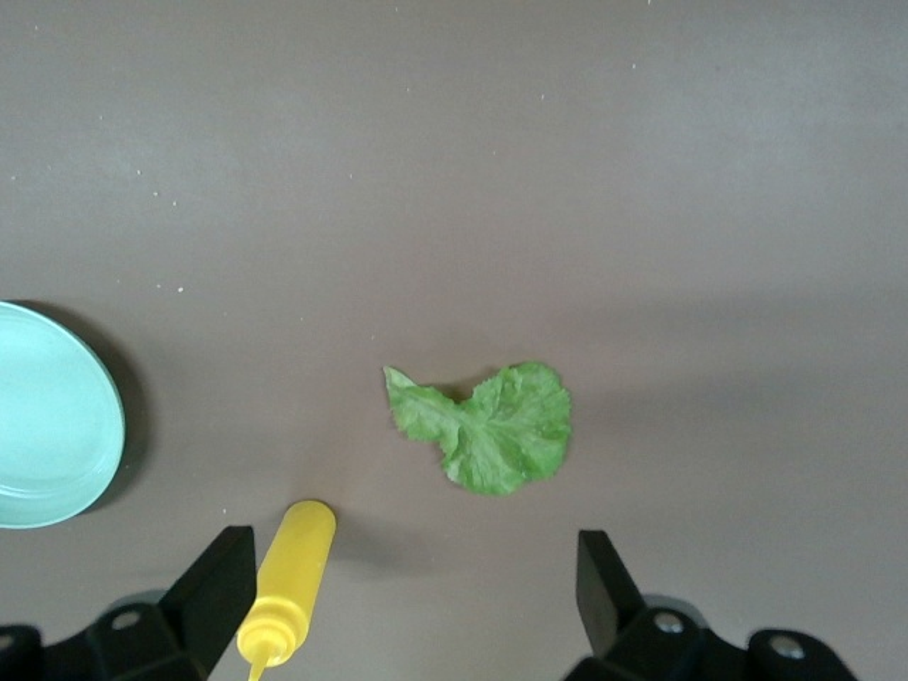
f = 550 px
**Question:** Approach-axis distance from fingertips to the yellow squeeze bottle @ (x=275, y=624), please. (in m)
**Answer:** Approximately 0.176 metres.

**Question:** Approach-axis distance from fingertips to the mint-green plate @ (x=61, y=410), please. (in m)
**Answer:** Approximately 0.303 metres.

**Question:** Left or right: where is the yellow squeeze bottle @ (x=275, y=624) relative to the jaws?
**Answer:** Left.

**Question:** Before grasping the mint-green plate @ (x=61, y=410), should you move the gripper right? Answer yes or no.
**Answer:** No.

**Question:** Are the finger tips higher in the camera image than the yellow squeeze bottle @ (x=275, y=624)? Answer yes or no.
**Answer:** Yes.

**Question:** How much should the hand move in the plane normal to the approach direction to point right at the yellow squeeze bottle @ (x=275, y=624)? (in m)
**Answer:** 0.106 metres left, then 0.145 metres down.

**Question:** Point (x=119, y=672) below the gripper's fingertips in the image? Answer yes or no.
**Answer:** Yes.

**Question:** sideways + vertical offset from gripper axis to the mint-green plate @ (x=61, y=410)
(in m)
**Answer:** 0.325 metres left, then 0.033 metres down.

